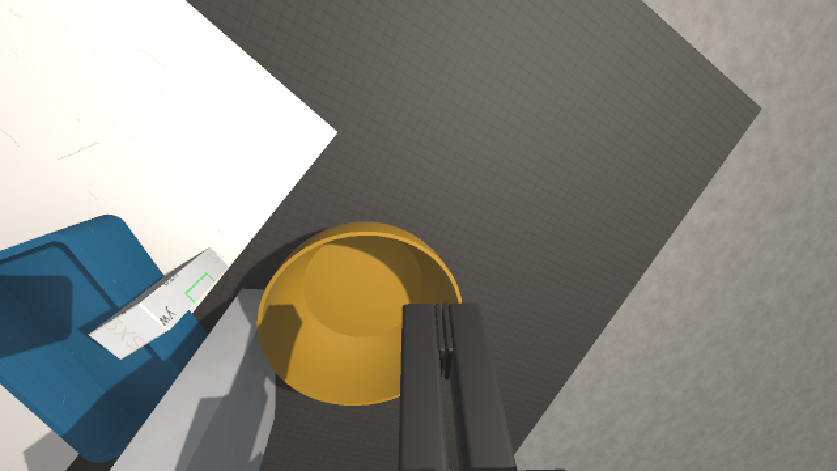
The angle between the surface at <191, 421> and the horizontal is 90 degrees.
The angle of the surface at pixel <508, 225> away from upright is 90 degrees.
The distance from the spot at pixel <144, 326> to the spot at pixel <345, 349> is 159 mm.
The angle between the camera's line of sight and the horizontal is 69 degrees.
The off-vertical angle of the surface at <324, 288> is 90 degrees.
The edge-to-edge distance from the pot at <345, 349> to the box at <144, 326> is 41 mm.
